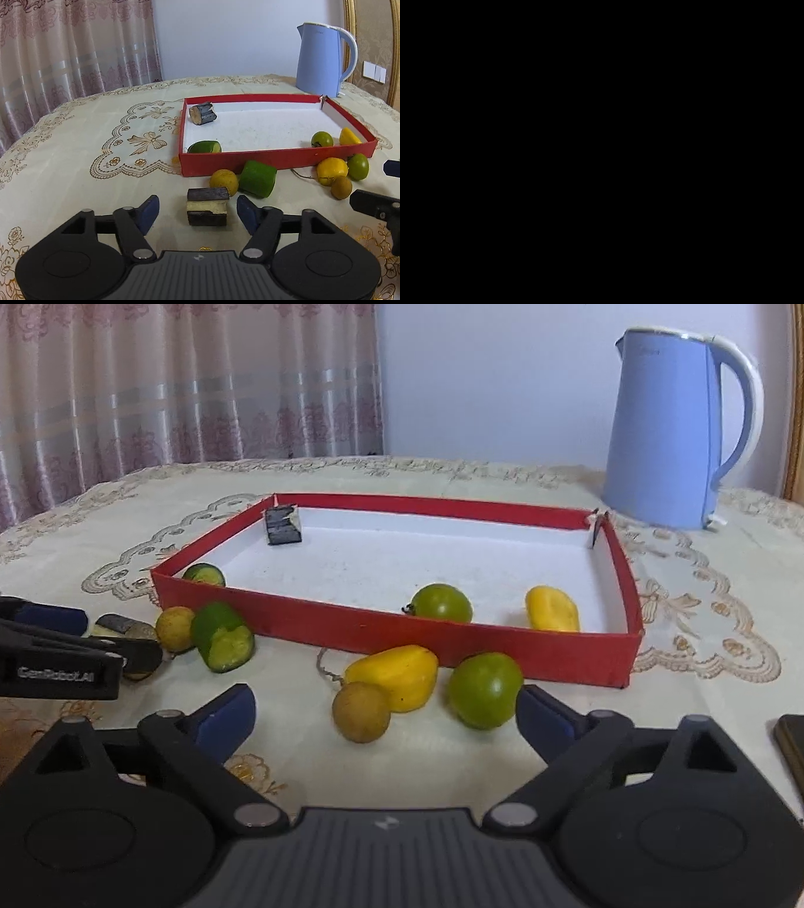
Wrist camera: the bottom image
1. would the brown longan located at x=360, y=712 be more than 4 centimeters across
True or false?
False.
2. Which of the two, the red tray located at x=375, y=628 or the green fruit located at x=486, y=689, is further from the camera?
The red tray is farther.
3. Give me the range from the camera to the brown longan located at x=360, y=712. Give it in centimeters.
I'd estimate 18.0 centimeters.
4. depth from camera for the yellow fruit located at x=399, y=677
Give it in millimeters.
198 millimeters or so.
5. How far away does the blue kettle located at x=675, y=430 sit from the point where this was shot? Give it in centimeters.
Around 38.4 centimeters.
